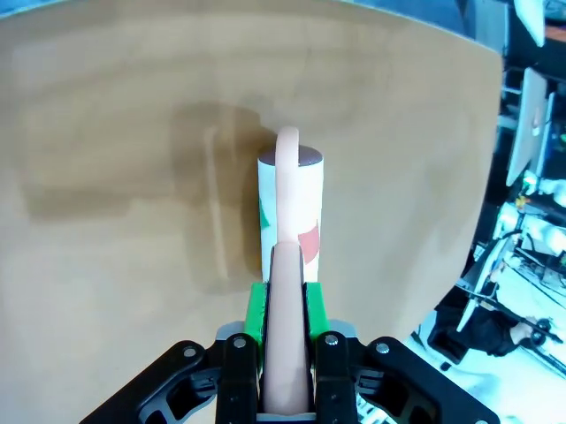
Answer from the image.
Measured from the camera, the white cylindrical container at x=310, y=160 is 18.5 cm away.
